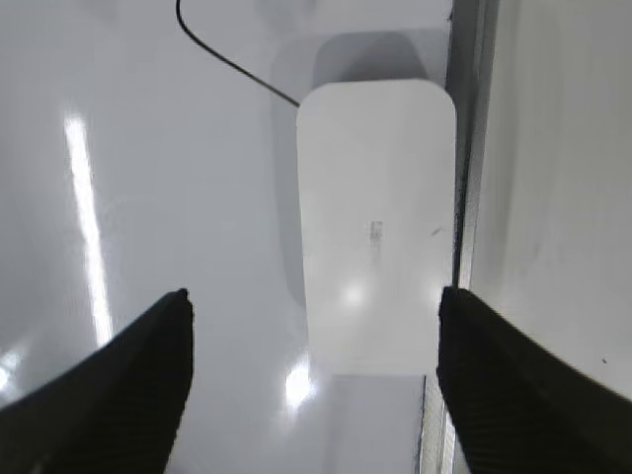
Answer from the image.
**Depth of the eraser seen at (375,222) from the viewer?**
19.6 cm

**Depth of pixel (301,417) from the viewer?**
26.8 cm

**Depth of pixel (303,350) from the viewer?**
25.5 cm

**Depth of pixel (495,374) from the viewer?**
8.7 cm

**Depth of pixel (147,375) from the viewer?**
9.2 cm

